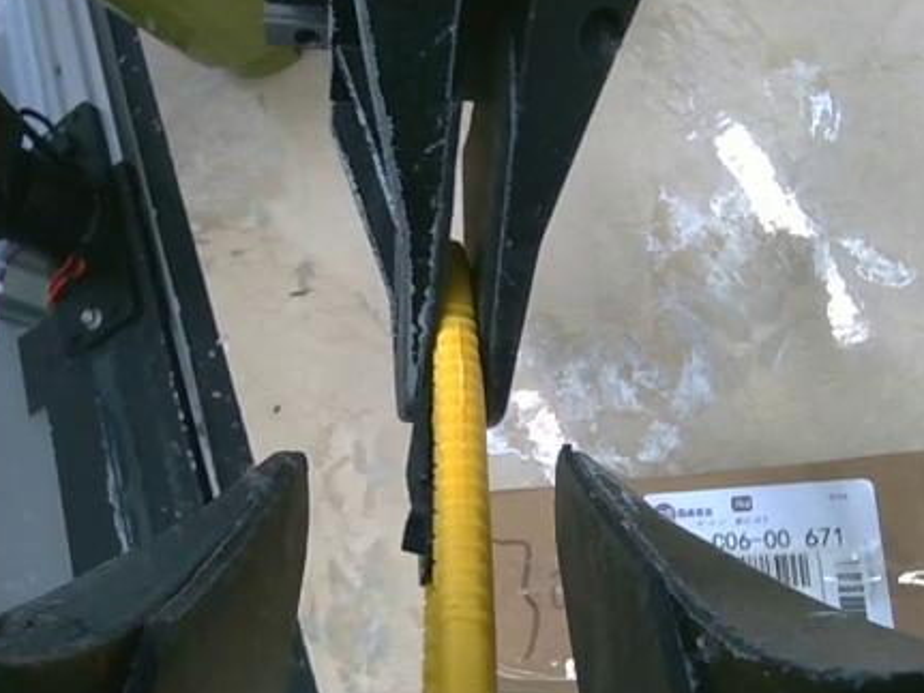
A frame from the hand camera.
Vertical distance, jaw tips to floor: 24.4 centimetres.
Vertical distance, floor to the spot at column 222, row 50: 3.7 centimetres.
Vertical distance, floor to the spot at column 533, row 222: 24.0 centimetres.
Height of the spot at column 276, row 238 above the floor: 0.0 centimetres.
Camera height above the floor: 37.5 centimetres.
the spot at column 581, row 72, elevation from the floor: 25.4 centimetres.
